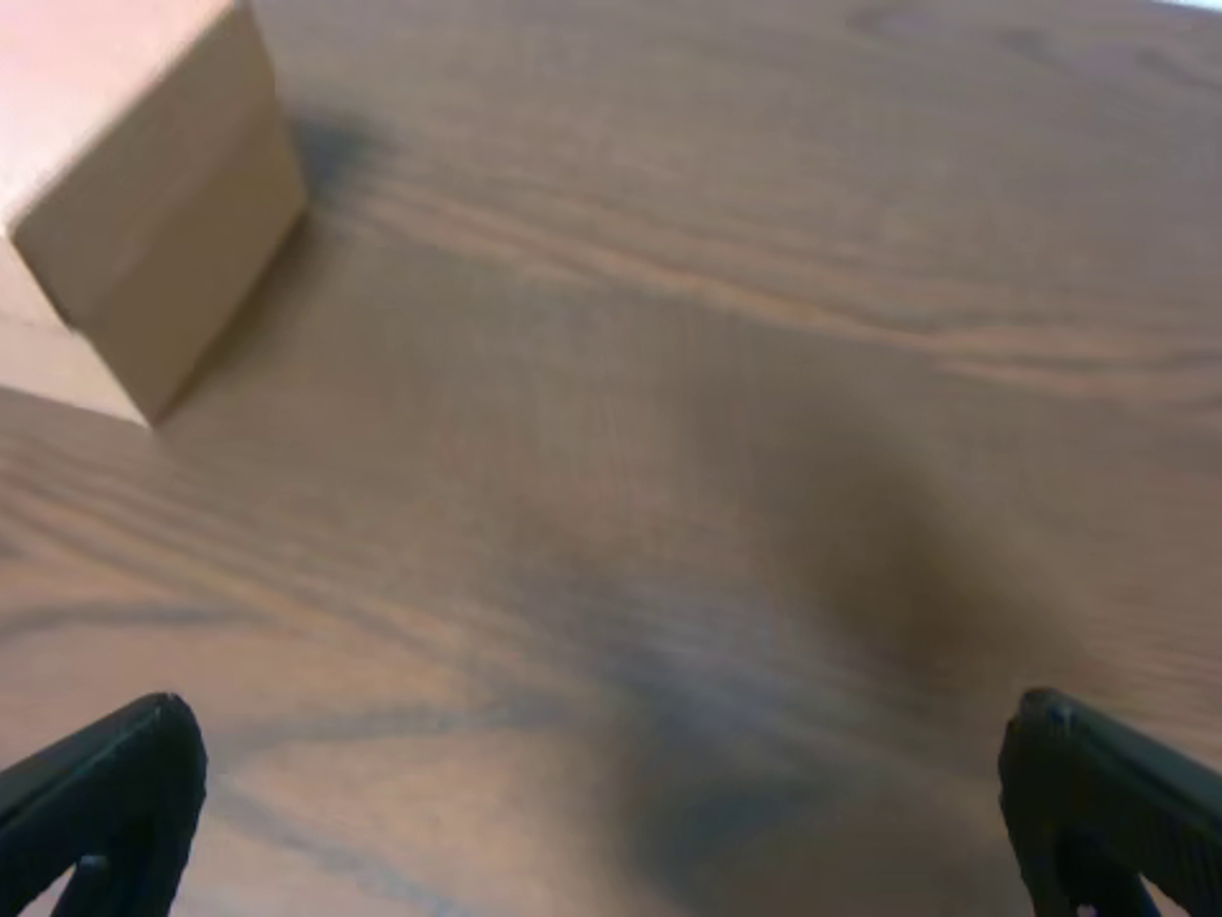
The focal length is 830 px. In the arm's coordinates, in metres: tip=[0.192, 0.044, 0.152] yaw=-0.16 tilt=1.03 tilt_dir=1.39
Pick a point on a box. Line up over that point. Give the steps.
Box: at (49, 194)
Going straight down, the gripper lands at: (574, 910)
Gap right in the image ≈ -0.155 m
Gap up in the image ≈ 0.168 m
Image right, in the arm's axes = (cos(yaw), sin(yaw)) = (cos(-0.16), sin(-0.16)) = (0.987, -0.159)
Image up, in the arm's axes = (-sin(yaw), cos(yaw)) = (0.159, 0.987)
Move = gap right × image right + gap up × image up = -0.155 × (0.987, -0.159) + 0.168 × (0.159, 0.987) = (-0.126, 0.190) m
New position = tip + move = (0.192, 0.044) + (-0.126, 0.190) = (0.066, 0.234) m
Distance to move = √((-0.126)² + 0.190²) = 0.228 m
Lined up already (within 0.02 m)? 0.228 ≥ 0.02, so no
